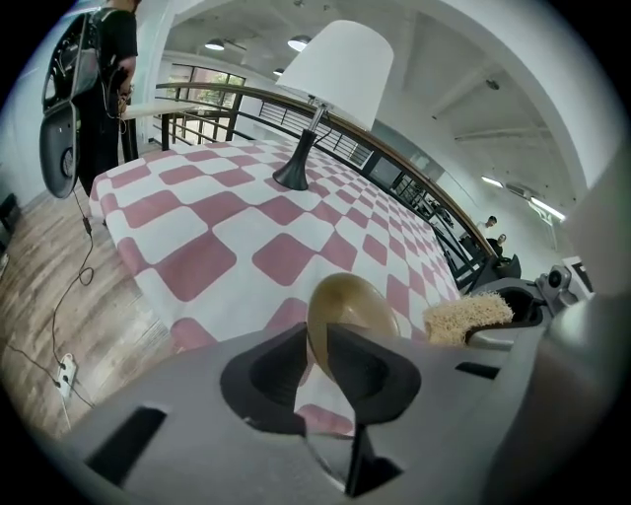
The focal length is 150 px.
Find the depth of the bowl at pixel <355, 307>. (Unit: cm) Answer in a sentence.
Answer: From the lens, the bowl at pixel <355, 307> is about 14.8 cm away.
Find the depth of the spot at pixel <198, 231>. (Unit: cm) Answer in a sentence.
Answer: From the lens, the spot at pixel <198, 231> is about 16.7 cm away.
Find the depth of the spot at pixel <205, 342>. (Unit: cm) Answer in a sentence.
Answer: From the lens, the spot at pixel <205, 342> is about 10.2 cm away.
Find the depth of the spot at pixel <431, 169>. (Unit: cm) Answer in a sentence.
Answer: From the lens, the spot at pixel <431, 169> is about 454.8 cm away.
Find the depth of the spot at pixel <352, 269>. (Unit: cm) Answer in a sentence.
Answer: From the lens, the spot at pixel <352, 269> is about 25.1 cm away.
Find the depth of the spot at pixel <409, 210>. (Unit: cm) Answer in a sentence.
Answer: From the lens, the spot at pixel <409, 210> is about 92.6 cm away.
